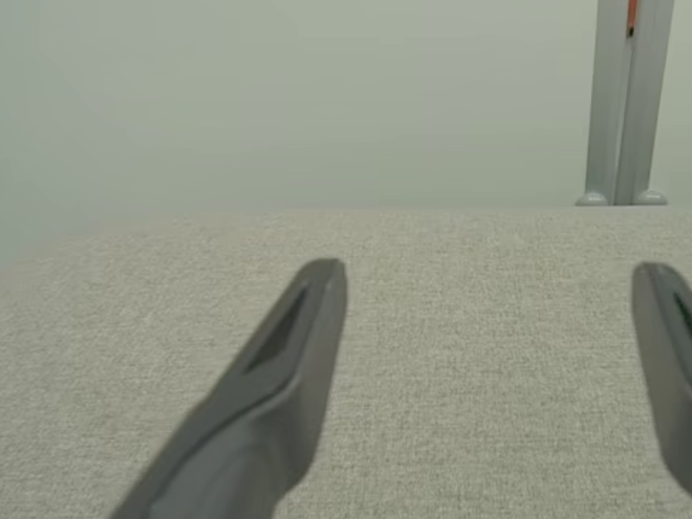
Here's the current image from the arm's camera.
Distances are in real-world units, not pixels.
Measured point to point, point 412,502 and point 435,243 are 20.1 cm apart.
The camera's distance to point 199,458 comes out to 7.4 cm.
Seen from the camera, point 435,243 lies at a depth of 42.6 cm.
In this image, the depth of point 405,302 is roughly 36.6 cm.
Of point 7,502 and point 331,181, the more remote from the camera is point 331,181.
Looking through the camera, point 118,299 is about 41.5 cm away.
